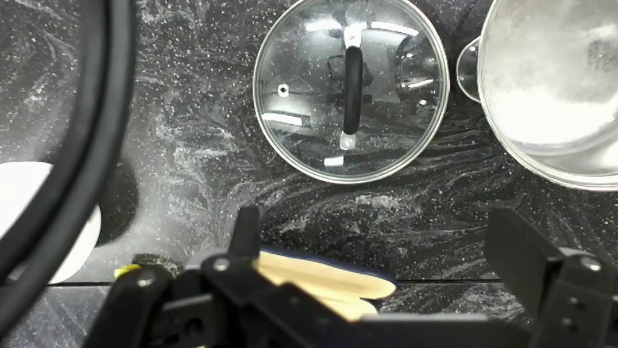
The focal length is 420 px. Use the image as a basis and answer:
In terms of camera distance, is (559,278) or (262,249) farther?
(262,249)

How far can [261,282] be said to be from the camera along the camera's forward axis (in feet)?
0.344

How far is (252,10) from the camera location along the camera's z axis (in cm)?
36.6

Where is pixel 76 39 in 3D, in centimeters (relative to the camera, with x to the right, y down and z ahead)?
(-21.2, -12.3, 37.7)

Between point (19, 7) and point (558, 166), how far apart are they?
47.6cm

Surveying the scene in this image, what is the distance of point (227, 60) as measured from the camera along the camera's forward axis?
14.81 inches

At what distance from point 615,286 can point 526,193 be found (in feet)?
0.996

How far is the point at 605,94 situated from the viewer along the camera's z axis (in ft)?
1.208

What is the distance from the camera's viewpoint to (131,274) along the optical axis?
104mm

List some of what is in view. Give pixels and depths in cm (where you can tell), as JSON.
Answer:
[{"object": "round glass lid", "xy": [313, 103]}, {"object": "tan open case", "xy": [318, 280], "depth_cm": 39.5}, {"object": "silver pot", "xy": [566, 88], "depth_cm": 36.9}]

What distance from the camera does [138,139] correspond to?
0.397 meters

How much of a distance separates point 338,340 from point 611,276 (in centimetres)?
8.1

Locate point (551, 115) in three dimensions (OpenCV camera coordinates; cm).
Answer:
(21.0, -5.0, 37.4)

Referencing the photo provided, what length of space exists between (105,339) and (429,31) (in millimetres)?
348

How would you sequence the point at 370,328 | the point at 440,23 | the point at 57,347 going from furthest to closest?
the point at 57,347
the point at 440,23
the point at 370,328

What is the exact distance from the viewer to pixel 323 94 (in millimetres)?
379

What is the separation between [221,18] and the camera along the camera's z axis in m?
0.368

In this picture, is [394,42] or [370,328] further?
[394,42]
